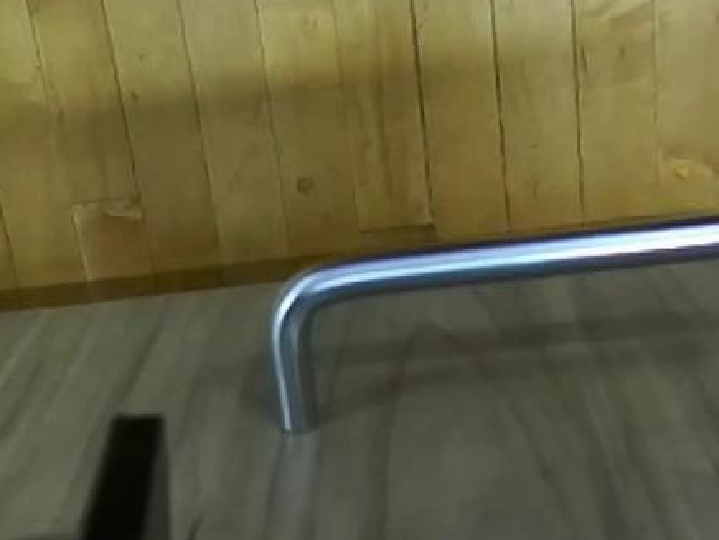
Question: Along the viewing direction, how far away is the spot at 122,5?
Answer: approx. 91.7 cm

Question: Find the depth of the spot at 452,66.
Answer: approx. 93.8 cm

Question: What's the camera's distance to the spot at 403,15?
Answer: approx. 92.6 cm

Question: Say the depth of the spot at 531,53.
Answer: approx. 93.7 cm

Question: the depth at the spot at 589,174?
Answer: approx. 96.5 cm

